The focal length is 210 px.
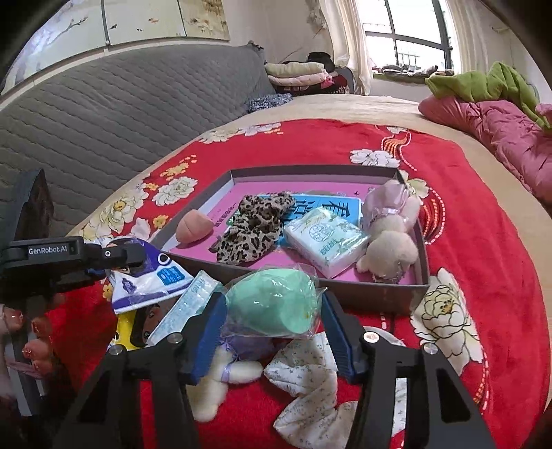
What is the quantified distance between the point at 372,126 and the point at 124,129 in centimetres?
80.3

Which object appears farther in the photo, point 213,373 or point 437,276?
point 437,276

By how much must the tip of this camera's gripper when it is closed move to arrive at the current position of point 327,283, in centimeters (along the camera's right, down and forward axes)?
(3.8, -0.6, 2.1)

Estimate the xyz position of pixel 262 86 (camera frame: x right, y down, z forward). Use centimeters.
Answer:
(-9.2, -119.4, 131.0)

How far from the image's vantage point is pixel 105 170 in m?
0.493

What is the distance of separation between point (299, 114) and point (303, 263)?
32.31 inches

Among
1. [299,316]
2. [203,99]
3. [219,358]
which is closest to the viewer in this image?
[299,316]

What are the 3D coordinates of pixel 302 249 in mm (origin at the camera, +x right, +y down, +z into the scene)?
(27, 8, 202)

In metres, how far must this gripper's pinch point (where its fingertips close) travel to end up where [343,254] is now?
0.079

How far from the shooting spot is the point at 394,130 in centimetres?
46.2

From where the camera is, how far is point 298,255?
0.218 m

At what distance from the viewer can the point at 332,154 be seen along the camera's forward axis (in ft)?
1.311

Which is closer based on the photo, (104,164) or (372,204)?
(372,204)

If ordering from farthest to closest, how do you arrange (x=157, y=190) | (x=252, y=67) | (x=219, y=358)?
1. (x=252, y=67)
2. (x=157, y=190)
3. (x=219, y=358)

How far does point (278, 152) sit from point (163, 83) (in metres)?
0.700

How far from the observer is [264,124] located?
639mm

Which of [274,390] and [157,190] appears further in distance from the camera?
[157,190]

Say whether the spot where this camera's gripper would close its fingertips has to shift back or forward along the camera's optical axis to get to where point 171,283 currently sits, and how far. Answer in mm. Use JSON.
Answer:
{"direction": "forward", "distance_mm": 31}

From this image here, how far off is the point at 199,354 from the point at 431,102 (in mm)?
1128

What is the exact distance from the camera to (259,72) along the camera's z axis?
1270mm

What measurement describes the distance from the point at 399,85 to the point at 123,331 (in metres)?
3.026

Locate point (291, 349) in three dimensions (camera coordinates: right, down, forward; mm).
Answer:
(12, 77, 138)

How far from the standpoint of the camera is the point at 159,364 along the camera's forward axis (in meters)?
0.058

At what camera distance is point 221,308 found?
0.108m

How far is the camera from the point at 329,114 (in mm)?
735

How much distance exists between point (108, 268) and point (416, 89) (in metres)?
3.047

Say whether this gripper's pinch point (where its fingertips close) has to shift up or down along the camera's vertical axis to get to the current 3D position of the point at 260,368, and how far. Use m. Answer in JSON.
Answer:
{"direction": "down", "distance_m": 0.057}
